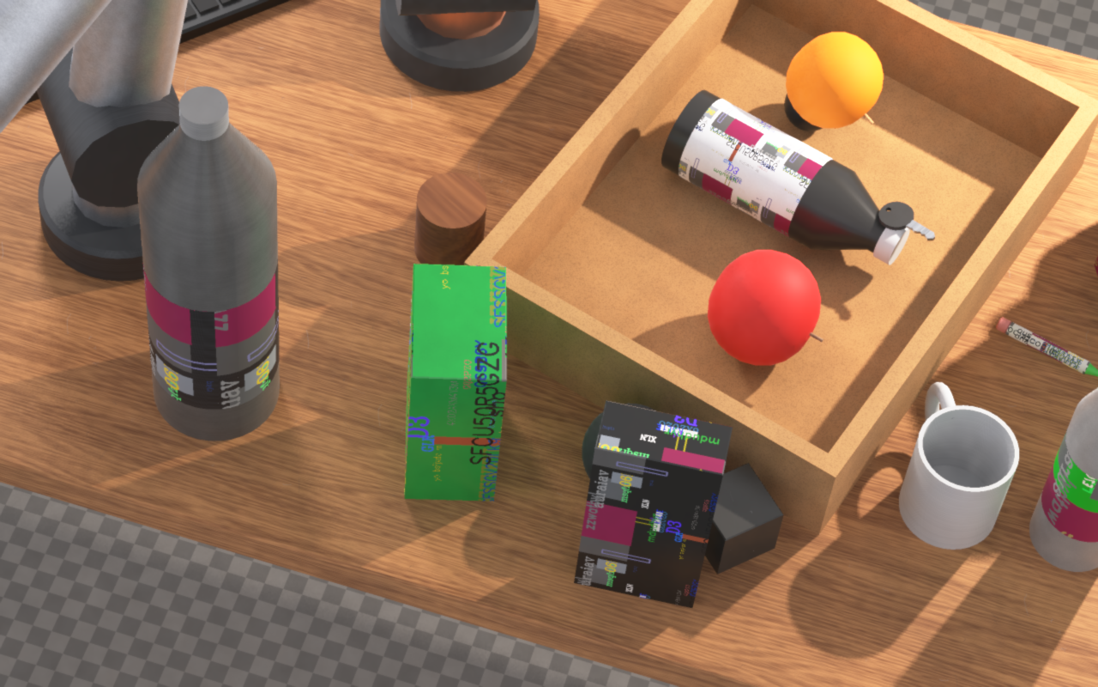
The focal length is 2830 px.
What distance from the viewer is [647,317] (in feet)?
6.700

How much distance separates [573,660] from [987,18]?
104.6 centimetres

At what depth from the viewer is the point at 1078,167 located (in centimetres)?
214.2

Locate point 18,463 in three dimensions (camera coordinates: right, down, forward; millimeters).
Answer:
(-363, 82, 1939)

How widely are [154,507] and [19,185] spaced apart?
0.969 feet

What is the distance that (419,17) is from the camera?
7.033 ft

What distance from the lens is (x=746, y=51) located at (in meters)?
2.192

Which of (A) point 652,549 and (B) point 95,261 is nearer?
(A) point 652,549

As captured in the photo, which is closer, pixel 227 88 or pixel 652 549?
pixel 652 549

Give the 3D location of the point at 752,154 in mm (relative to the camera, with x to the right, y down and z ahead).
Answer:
(148, -137, 2055)

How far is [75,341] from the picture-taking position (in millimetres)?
1999

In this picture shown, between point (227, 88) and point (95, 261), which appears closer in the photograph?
point (95, 261)

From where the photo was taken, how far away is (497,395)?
1.839m

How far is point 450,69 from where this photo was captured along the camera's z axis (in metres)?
2.128

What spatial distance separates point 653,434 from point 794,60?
41.3cm

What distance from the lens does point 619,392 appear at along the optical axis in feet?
6.465

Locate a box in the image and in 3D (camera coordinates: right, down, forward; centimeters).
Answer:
(651, 503), at (6.6, 10.2, 181.5)

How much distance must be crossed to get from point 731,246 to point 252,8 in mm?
416
